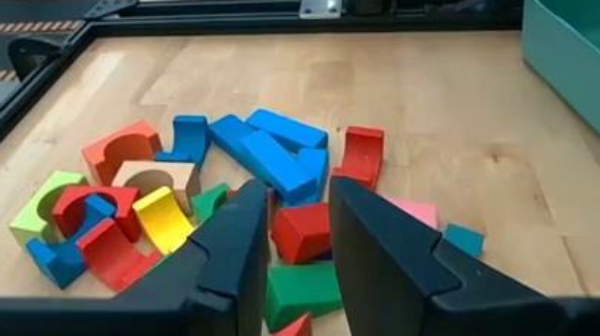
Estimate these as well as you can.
After turning the printed photo 180 degrees, which side of the plain wooden block @ (147, 176) is the green block @ (303, 294) on, right or left? Answer in JSON. Answer: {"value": "left"}
Dragging a cursor across the photo from the left edge to the right edge, which would it pass first, the plain wooden block @ (147, 176) or the green block @ (303, 294)? Answer in JSON. Answer: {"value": "the plain wooden block"}
